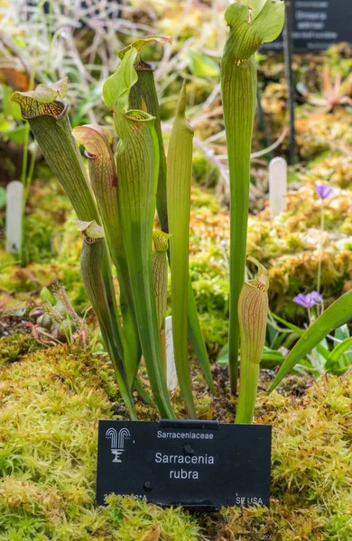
### Answer this for the image: the white plant marker at (170, 356) closer to the camera than the green leaf at (138, 216)? Return a boolean.
False

### Which sits closer to the camera, the spot at (238, 188) or the plant stem at (320, 247), in this frame?
The spot at (238, 188).

### Report the depth value at the spot at (206, 449).
47.9 centimeters.

### Quick one: depth of the spot at (1, 464)?
47.4 centimeters.

